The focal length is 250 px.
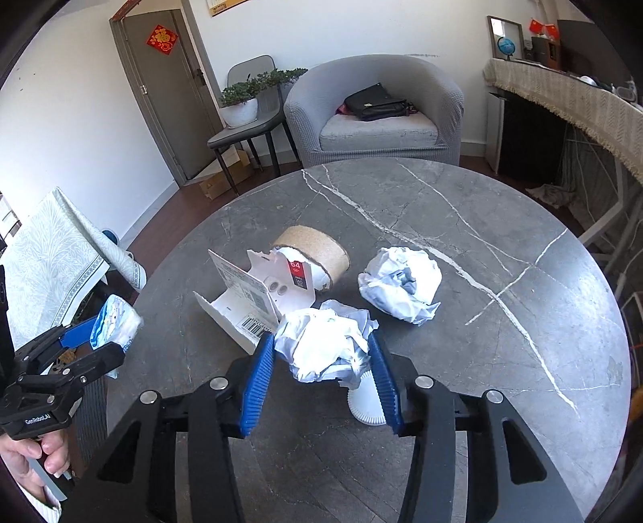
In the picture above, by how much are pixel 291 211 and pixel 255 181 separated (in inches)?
58.84

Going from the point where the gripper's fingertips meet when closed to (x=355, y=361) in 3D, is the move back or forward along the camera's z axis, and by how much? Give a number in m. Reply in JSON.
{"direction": "back", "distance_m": 0.025}

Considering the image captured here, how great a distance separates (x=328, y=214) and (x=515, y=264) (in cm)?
18.0

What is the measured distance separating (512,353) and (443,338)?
0.05 m

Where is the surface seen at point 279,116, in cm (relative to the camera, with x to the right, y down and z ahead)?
(-22.7, -85.4, 115.8)

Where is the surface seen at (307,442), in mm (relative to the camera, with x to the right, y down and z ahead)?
(-7, 94, 112)

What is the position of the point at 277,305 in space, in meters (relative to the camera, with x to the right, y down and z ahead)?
(-0.031, 0.024, 0.175)

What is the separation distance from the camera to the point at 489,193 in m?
0.21

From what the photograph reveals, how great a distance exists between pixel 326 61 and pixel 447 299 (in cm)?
152.4

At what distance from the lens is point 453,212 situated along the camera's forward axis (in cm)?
20.5

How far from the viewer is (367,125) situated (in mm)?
869

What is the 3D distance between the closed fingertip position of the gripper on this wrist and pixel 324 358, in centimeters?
2.6

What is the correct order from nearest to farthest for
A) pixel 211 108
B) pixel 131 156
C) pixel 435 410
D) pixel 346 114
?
pixel 435 410 → pixel 346 114 → pixel 131 156 → pixel 211 108

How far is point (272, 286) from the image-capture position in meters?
0.19

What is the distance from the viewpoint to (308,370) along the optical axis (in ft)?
0.33

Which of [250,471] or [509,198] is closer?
[250,471]

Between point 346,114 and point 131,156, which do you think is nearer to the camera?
point 346,114

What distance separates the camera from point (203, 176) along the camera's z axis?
2025mm

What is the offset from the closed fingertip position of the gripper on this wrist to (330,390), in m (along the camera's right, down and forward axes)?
(0.004, 0.032, 0.001)

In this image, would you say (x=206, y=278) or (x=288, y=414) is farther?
(x=206, y=278)

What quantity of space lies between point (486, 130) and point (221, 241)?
65.10 inches

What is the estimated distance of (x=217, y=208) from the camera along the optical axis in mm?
1471

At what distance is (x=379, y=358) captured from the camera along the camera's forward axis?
0.10 meters

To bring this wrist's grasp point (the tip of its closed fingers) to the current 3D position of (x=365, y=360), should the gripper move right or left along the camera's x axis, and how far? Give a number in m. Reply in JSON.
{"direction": "right", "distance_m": 0.019}

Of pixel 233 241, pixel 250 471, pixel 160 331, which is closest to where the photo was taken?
pixel 250 471

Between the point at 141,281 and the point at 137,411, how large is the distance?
2.282 feet

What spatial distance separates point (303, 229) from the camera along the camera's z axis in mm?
163
